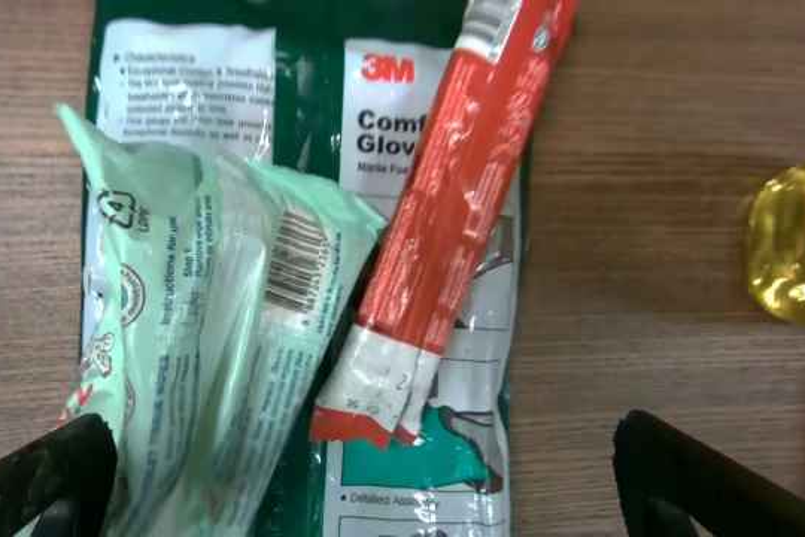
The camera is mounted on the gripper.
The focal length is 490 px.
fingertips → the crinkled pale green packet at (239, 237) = 5.2 cm
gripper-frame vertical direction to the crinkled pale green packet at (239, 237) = up
